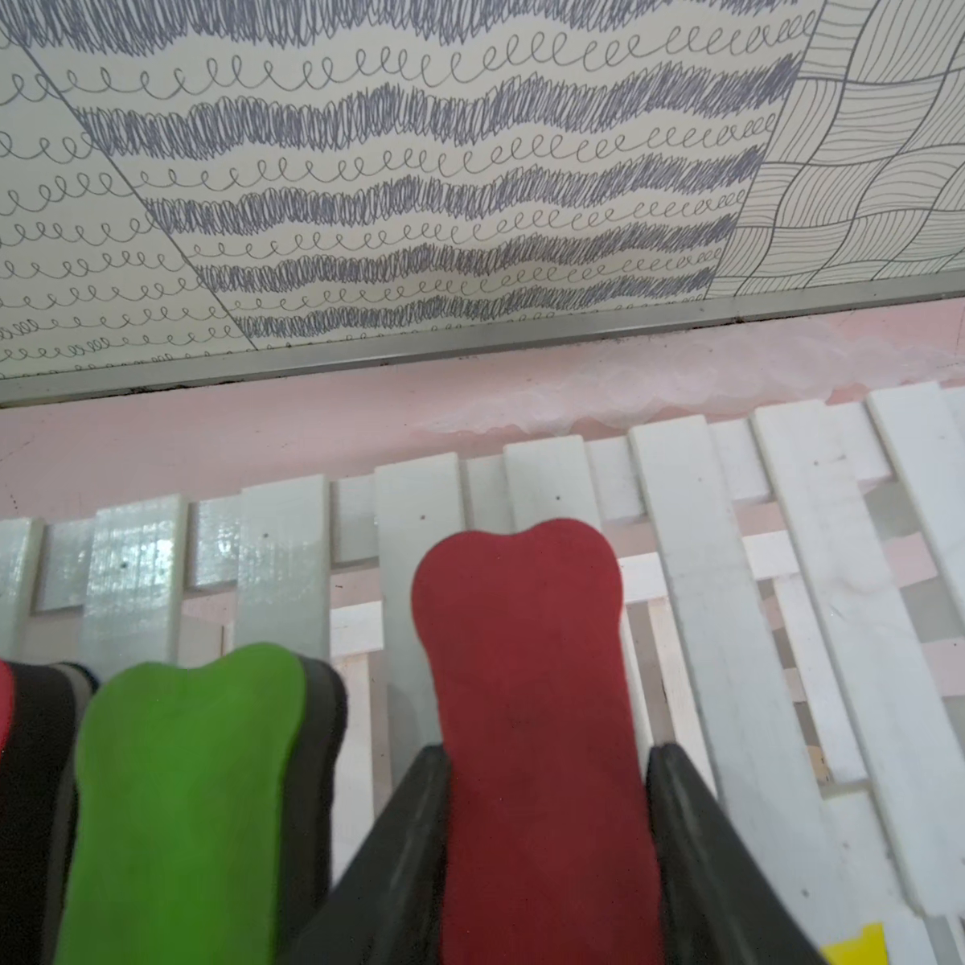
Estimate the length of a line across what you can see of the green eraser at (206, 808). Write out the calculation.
Actual span ≈ 3.9 cm
Opposite edges: (74, 795), (330, 821)
Span in pixels = √((330 − 74)² + (821 − 795)²) = 257 px
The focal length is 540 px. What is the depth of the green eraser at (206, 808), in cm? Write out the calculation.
Distance from the camera = focal length × actual span / span in pixels = 540 × 3.9 / 257 = 8.2 cm
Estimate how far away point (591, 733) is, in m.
0.087
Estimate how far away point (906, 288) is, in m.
0.517
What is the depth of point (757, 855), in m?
0.101
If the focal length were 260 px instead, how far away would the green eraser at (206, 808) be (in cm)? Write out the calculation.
Distance from the camera = focal length × actual span / span in pixels = 260 × 3.9 / 257 = 3.9 cm
